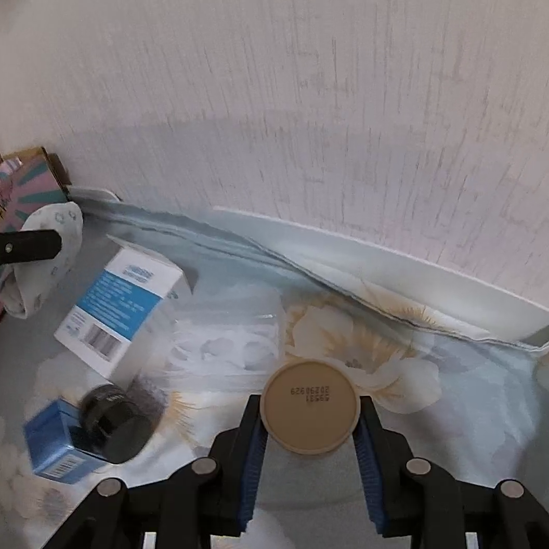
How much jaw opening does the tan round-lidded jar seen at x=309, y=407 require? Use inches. Roughly 1.3 in.
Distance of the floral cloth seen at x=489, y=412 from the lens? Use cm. The depth is 18.4 cm.
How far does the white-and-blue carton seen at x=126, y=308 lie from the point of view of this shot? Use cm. It's roughly 19.9 cm from the lens.
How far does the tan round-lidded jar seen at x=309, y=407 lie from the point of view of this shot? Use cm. I'd estimate 10.0 cm.
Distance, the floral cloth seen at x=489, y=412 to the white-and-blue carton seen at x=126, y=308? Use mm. That's roughly 261 mm.
